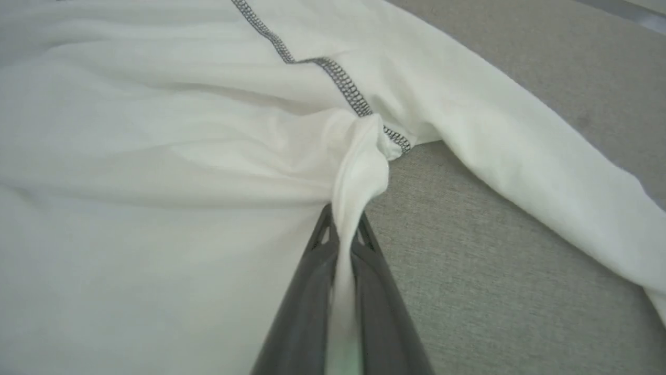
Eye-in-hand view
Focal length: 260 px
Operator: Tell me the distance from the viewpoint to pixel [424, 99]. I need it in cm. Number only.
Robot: 14.4
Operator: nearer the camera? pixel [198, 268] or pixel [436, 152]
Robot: pixel [198, 268]
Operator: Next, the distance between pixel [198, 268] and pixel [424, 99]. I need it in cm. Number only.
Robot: 15.3
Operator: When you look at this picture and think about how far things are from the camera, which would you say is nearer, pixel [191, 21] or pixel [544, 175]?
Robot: pixel [544, 175]
